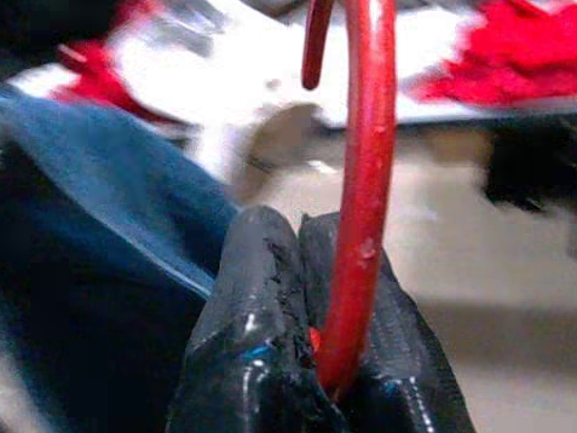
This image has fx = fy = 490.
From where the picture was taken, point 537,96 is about 51 centimeters away.
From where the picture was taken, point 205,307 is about 7 centimeters away.
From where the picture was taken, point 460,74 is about 61 centimeters away.
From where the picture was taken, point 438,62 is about 65 centimeters away.
